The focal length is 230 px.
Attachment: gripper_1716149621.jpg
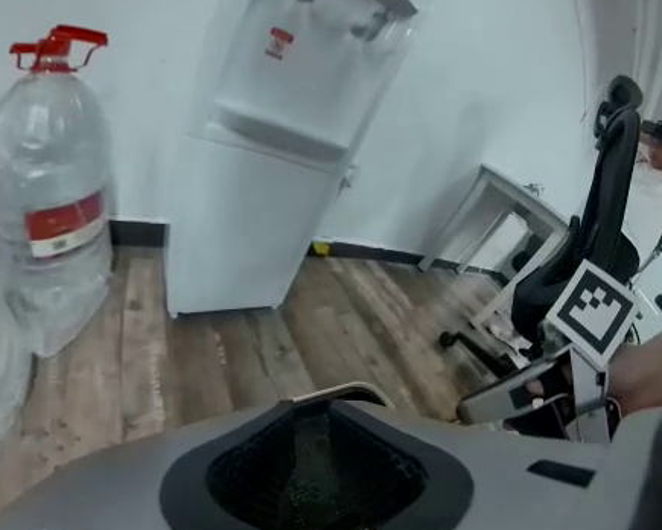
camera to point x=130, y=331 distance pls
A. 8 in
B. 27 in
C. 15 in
C. 15 in

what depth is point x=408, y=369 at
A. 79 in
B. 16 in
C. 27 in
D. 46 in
C. 27 in

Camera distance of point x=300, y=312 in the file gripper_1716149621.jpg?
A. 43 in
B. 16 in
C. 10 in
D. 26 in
D. 26 in

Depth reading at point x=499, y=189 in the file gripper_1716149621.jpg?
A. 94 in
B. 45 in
B. 45 in

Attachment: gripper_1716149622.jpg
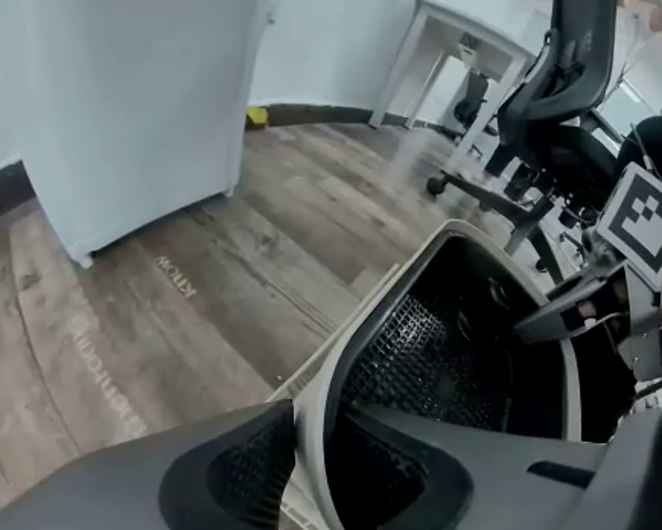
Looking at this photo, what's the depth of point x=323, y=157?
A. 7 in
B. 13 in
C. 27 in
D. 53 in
C. 27 in

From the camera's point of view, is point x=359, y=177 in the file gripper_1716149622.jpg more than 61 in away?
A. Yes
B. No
B. No

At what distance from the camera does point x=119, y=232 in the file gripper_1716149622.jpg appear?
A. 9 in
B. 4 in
A. 9 in

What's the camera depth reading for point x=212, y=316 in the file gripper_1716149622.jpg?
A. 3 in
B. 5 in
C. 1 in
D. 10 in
D. 10 in

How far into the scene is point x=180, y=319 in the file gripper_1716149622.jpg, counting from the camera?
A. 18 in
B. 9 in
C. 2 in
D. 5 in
B. 9 in

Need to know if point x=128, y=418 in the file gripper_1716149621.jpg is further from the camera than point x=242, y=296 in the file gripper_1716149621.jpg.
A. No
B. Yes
A. No

